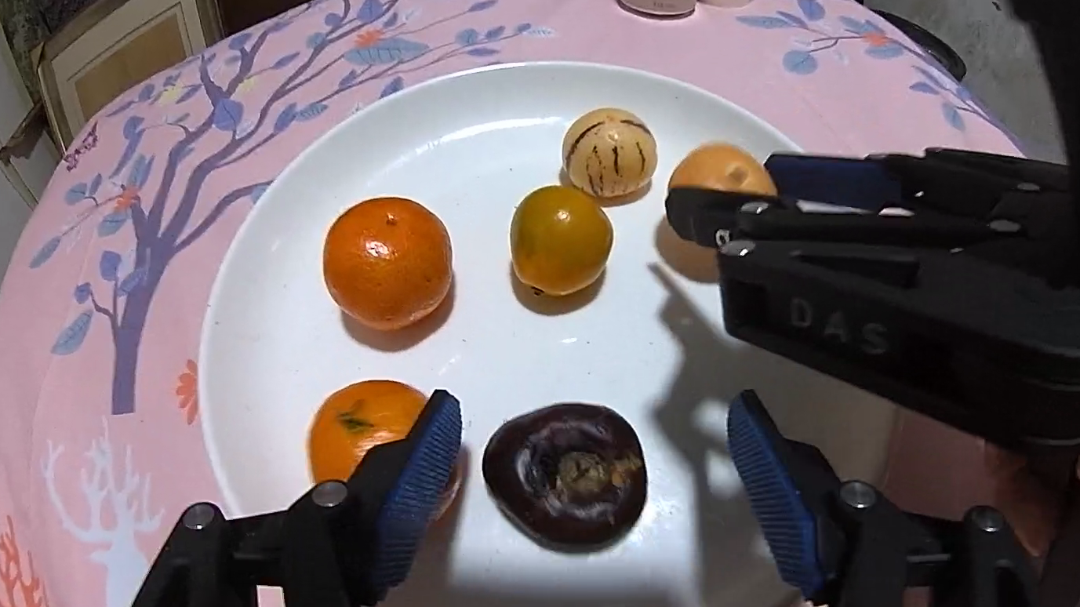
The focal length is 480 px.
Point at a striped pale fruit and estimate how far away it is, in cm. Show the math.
Position in the image: (610, 153)
Opposite edges: (609, 107), (609, 203)
Apparent size = 203 - 107 = 96 px
Real size ~ 4.2 cm
Depth = focal length * real size / apparent size = 480 * 4.2 / 96 = 21.0 cm
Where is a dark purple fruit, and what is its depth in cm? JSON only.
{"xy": [567, 485], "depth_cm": 12.1}
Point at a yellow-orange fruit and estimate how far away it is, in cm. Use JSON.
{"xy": [561, 239], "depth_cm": 16.2}
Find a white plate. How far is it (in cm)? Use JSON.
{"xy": [460, 131], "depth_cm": 22.5}
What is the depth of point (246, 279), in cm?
15.5
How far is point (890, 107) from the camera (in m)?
0.281
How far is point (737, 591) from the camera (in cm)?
11.0
